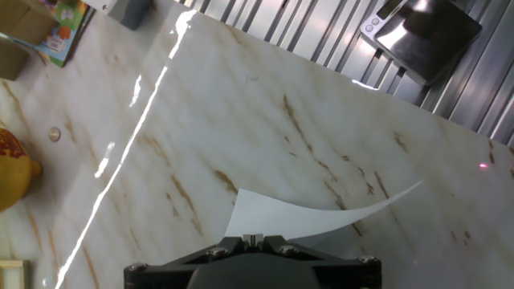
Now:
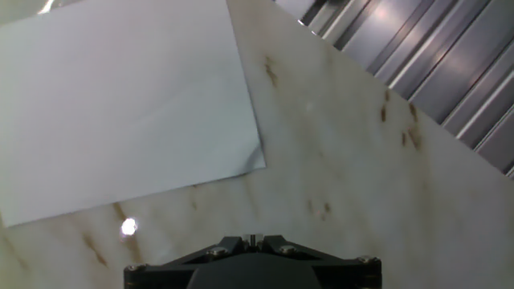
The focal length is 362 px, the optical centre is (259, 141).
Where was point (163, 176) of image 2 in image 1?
[334, 229]
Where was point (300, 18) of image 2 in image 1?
[413, 103]
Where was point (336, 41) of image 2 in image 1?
[443, 114]
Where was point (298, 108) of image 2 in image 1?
[426, 164]
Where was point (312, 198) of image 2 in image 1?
[453, 229]
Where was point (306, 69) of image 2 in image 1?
[426, 136]
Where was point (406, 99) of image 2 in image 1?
[506, 144]
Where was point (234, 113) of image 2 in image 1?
[379, 175]
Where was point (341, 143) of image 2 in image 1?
[465, 184]
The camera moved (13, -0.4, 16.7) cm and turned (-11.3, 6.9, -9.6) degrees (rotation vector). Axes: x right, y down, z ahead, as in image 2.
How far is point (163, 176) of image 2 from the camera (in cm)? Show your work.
In image 1: (334, 229)
Lens distortion: small
Corrected for the turn = (334, 229) rotated by (11.3, -6.9, 9.6) degrees = (279, 163)
Parallax in x = 279 - 163 = 116 px
Pixels from centre = 279 - 259 = 20 px
Depth = (focal length * move right - pixels from centre * move ahead) / parallax = (362 * 13 - 20 * 16.7) / 116 = (4706 - 334) / 116 = 4372 / 116 = 37.7 cm
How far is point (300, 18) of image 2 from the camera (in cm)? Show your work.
In image 1: (413, 103)
Lens distortion: small
Corrected for the turn = (413, 103) rotated by (11.3, -6.9, 9.6) degrees = (378, 55)
Parallax in x = 378 - 300 = 78 px
Pixels from centre = 378 - 259 = 119 px
Depth = (focal length * move right - pixels from centre * move ahead) / parallax = (362 * 13 - 119 * 16.7) / 78 = (4706 - 1987.3) / 78 = 2718.7 / 78 = 34.9 cm
